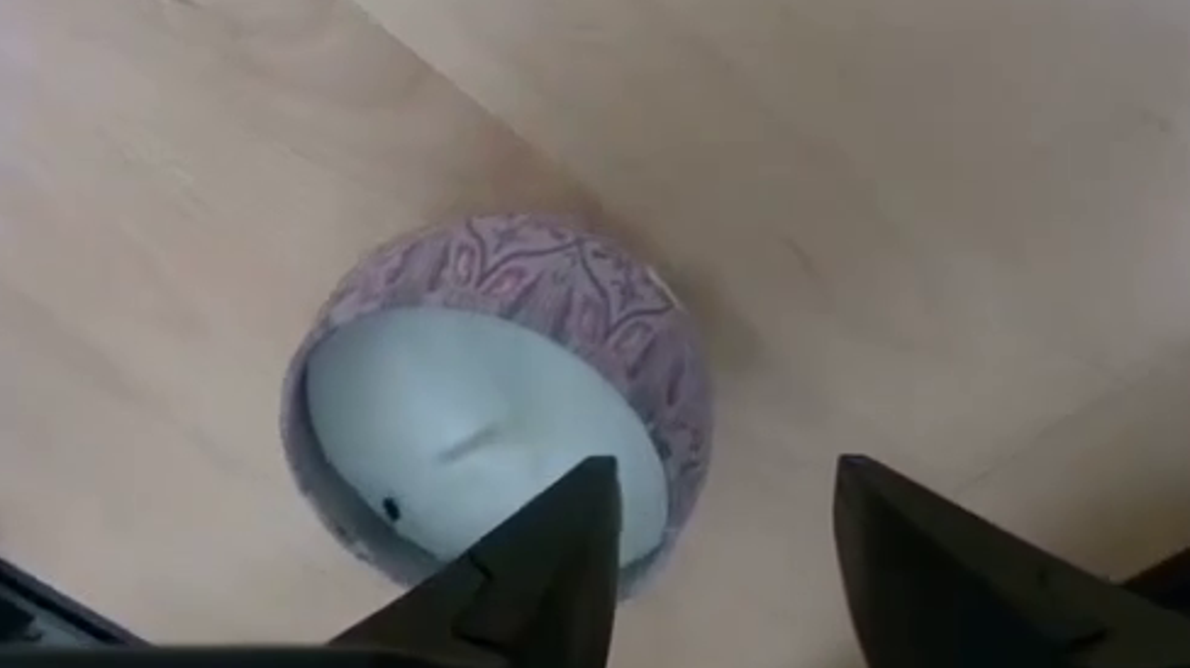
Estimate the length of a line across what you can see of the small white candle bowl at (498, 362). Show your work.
True size ~ 6.0 cm
Edge pixels: (282, 389), (711, 413)
Size in pixels = sqrt((711 - 282)**2 + (413 - 389)**2) = 430 px
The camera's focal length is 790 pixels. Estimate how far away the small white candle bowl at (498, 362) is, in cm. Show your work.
Distance from the camera = focal length * true size / size in pixels = 790 * 6.0 / 430 = 11.0 cm
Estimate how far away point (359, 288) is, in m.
0.102
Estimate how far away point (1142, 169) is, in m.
0.110
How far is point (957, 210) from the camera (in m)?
0.117
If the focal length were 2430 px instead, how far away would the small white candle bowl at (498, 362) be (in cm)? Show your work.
Distance from the camera = focal length * true size / size in pixels = 2430 * 6.0 / 430 = 33.9 cm
